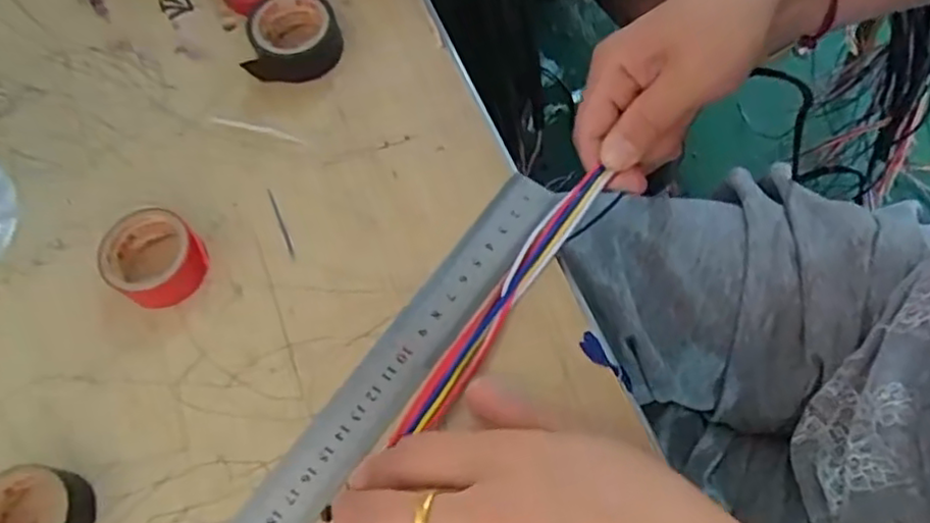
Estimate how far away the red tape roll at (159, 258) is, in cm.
28.9
